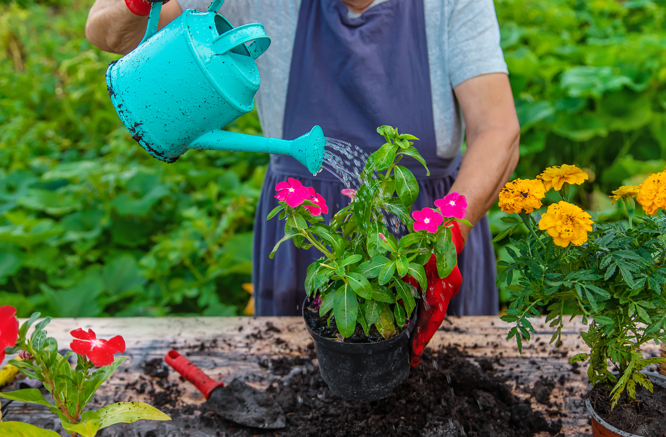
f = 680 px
In the real world, the longest dimension of the watering can spout at <265, 144> is about 15.2 centimetres.
From the camera's viewpoint, the closer of the potted flowering plant at <369, 268> and the red-handled trowel at <231, 396> is the potted flowering plant.
The span of the potted flowering plant at <369, 268> along its longest direction is 32.4 centimetres.
Seen from the camera, the watering can spout at <265, 144> lies at a depth of 78.8 centimetres.
